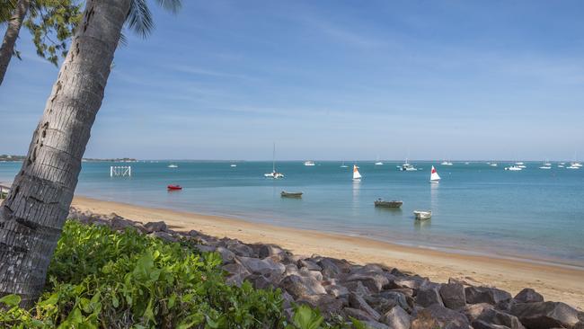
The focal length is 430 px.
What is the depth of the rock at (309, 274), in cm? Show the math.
Edges: (299, 269), (322, 278)
Physical size ≈ 36.2 cm
Apparent size = √((322 − 299)² + (278 − 269)²) = 25 px
Depth = focal length × physical size ÷ apparent size = 430 × 36.2 ÷ 25 = 622.6 cm
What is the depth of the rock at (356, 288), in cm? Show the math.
Edges: (344, 284), (371, 292)
Physical size ≈ 37.1 cm
Apparent size = √((371 − 344)² + (292 − 284)²) = 28 px
Depth = focal length × physical size ÷ apparent size = 430 × 37.1 ÷ 28 = 569.8 cm
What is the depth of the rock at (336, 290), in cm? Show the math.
Edges: (325, 288), (348, 292)
Physical size ≈ 29.3 cm
Apparent size = √((348 − 325)² + (292 − 288)²) = 23 px
Depth = focal length × physical size ÷ apparent size = 430 × 29.3 ÷ 23 = 547.8 cm
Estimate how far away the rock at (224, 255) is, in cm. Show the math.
Edges: (215, 253), (233, 253)
Physical size ≈ 27.3 cm
Apparent size = 233 − 215 = 18 px
Depth = focal length × physical size ÷ apparent size = 430 × 27.3 ÷ 18 = 652.2 cm
